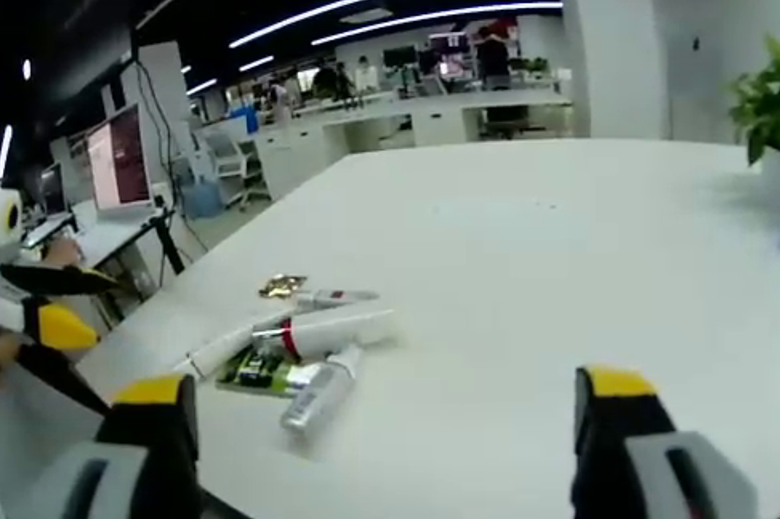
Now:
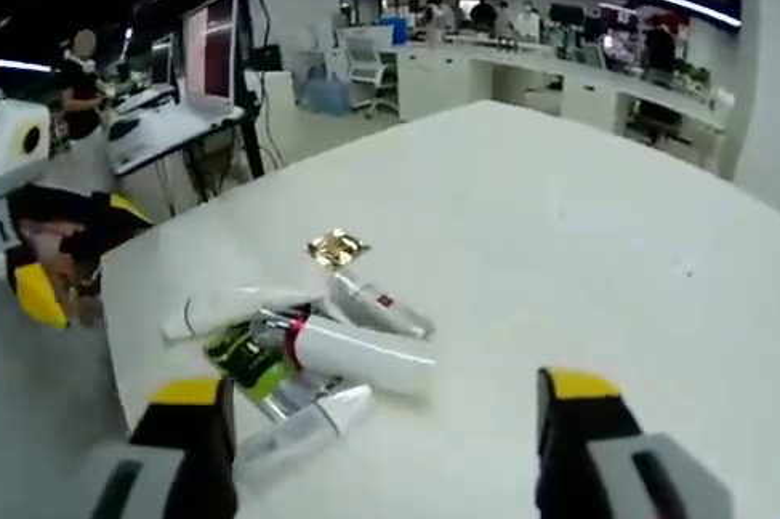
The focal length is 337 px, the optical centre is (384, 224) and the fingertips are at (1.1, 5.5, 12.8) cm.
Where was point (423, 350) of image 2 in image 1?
[381, 306]
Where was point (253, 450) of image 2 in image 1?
[299, 406]
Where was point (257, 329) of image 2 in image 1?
[256, 347]
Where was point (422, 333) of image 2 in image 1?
[374, 300]
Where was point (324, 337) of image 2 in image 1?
[311, 323]
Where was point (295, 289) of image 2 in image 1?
[267, 316]
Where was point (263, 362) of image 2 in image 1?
[270, 367]
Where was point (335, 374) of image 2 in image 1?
[326, 349]
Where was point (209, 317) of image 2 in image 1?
[212, 358]
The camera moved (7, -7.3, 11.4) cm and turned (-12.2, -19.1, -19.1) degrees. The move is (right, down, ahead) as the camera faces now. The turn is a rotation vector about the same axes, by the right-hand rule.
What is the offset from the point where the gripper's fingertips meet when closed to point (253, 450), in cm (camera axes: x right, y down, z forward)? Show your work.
Match in image 1: (299, 406)
Lens distortion: too large to triangulate
Depth ≈ 17.9 cm
Right of the camera ≈ -8.9 cm
Down from the camera ≈ 15.5 cm
Offset = (right, down, depth) - fingertips = (-8.9, 15.5, 17.9) - (1.1, 5.5, 12.8) = (-10.0, 10.0, 5.1) cm
Would the fingertips close on that exact spot? no
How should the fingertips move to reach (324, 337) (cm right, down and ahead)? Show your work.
Match in image 1: (311, 323)
Lens distortion: small
With the camera's turn undone = (311, 323) rotated by (12.2, 19.1, 19.1) degrees = (408, 238)
Parallax in y = 238 - 337 = -99 px
Pixels from centre = 238 - 224 = 14 px
Depth = (focal length × move down - pixels from centre × move ahead) / parallax = (337 × (-7.3) - 14 × 11.4) / (-99) = (-2460.1 - 159.6) / (-99) = -2619.7 / (-99) = 26.5 cm
Right of the camera ≈ -4.9 cm
Down from the camera ≈ 9.4 cm
Offset = (right, down, depth) - fingertips = (-4.9, 9.4, 26.5) - (1.1, 5.5, 12.8) = (-6.0, 3.9, 13.7) cm
Would the fingertips close on that exact spot? no
